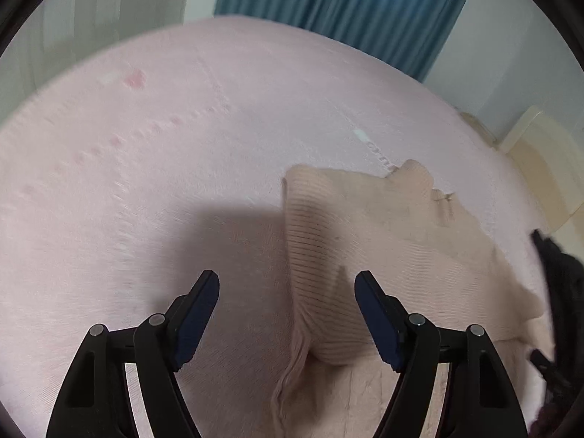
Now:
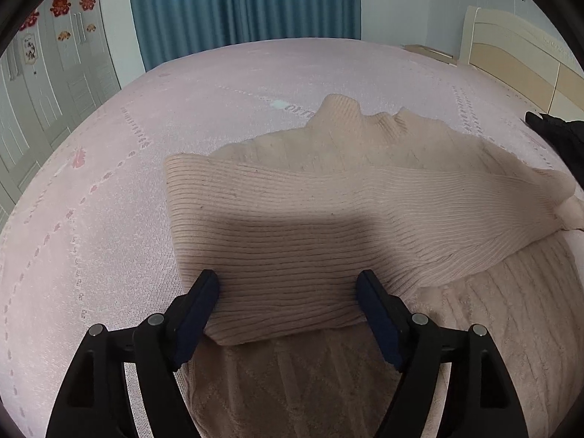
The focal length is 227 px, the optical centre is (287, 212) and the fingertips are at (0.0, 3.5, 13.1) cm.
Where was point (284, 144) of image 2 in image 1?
[371, 191]
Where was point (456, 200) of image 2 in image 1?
[465, 292]
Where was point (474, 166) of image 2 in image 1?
[483, 267]
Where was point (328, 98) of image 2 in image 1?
[411, 163]
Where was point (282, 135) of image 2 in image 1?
[370, 179]
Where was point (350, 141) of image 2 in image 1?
[418, 212]
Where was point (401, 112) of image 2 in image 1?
[452, 197]
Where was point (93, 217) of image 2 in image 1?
[152, 164]
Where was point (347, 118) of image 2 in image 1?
[422, 190]
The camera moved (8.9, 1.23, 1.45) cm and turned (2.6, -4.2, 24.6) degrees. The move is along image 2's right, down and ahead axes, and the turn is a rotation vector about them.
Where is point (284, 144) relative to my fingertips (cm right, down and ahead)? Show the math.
Same point in image 1: (371, 191)
Lens distortion: small
Without the rotation = (371, 191) rotated by (-2.6, 4.2, -24.6) degrees = (375, 163)
Parallax in x = 375 − 284 = 91 px
Pixels from centre = 375 − 287 = 88 px
Depth = (focal length × move right − pixels from centre × move ahead) ÷ parallax = (227 × 8.9 − 88 × 1.45) ÷ 91 = (2020.3 − 127.6) ÷ 91 = 1892.7 ÷ 91 = 20.8 cm
Right of the camera ≈ -0.3 cm
Down from the camera ≈ -6.4 cm
Offset = (right, down, depth) − fingertips = (-0.3, -6.4, 20.8) − (0.0, 3.5, 13.1) = (-0.3, -9.9, 7.7) cm
If I closed now, would that point be between the fingertips? no
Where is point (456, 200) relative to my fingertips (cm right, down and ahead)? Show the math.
Same point in image 1: (465, 292)
Lens distortion: too large to triangulate
Estimated depth ≈ 14.7 cm
Right of the camera ≈ 13.7 cm
Down from the camera ≈ -1.0 cm
Offset = (right, down, depth) − fingertips = (13.7, -1.0, 14.7) − (0.0, 3.5, 13.1) = (13.7, -4.5, 1.6) cm
If I closed now, would that point be between the fingertips? no
